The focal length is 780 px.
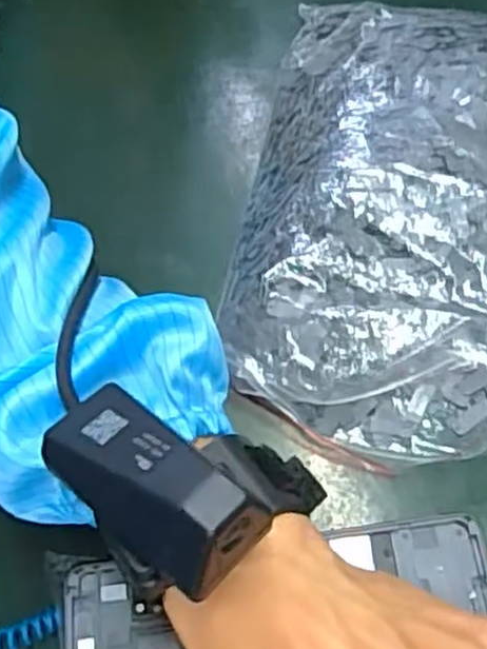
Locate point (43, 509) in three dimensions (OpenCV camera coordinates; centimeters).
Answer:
(-7.0, 6.5, 27.9)

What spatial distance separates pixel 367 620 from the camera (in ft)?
0.804

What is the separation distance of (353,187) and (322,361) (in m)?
0.096

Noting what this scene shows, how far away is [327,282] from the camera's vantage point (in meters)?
0.379

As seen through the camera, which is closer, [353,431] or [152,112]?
[353,431]

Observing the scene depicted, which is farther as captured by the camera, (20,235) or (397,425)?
(397,425)

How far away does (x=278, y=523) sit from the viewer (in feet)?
0.847

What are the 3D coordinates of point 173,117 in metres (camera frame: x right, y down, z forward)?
(-0.072, -0.215, 0.811)

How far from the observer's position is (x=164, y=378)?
281mm

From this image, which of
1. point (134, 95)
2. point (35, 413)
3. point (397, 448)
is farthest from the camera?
point (134, 95)

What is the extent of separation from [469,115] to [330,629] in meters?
0.283

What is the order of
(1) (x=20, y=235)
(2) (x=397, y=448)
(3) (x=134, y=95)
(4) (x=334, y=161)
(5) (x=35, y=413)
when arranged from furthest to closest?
(3) (x=134, y=95)
(4) (x=334, y=161)
(2) (x=397, y=448)
(1) (x=20, y=235)
(5) (x=35, y=413)

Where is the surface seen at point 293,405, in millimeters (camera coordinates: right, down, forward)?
(24, 38, 365)

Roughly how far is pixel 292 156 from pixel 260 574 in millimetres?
241

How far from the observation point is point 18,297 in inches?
11.21

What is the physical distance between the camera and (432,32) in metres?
0.448

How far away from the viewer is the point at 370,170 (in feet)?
1.307

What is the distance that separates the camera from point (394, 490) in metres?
0.357

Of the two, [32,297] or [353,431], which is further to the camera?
[353,431]

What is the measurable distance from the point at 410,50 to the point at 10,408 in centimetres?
31.1

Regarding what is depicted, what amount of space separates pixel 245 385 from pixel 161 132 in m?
0.510

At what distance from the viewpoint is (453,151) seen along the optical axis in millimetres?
399
